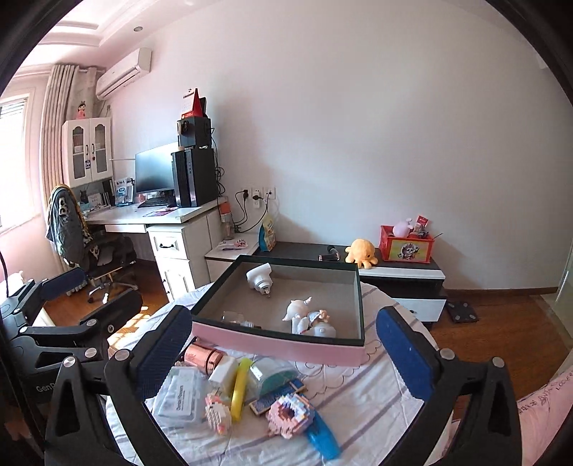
The distance from the camera to pixel (x=227, y=227) is 1.53 meters.
Looking at pixel (x=160, y=346) and pixel (x=162, y=279), the camera sits closer to pixel (x=160, y=346).
The z-distance from the camera to pixel (x=192, y=229) is 1.21 meters.
